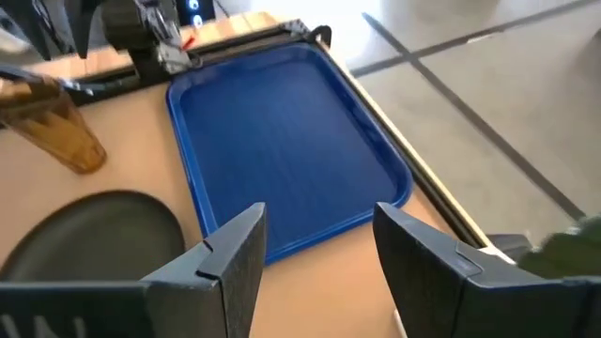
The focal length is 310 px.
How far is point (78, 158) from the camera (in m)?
0.508
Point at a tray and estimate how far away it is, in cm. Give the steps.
Location: (286, 146)
Endpoints: (190, 184), (366, 109)
Span in pixels = √((366 - 190)² + (184 - 109)²) = 191 px
Real span ≈ 36.1 cm
Distance from the camera = focal length · real span / span in pixels = 310 · 36.1 / 191 = 58.6 cm
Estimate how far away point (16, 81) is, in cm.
54.1
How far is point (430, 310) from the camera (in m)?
0.073
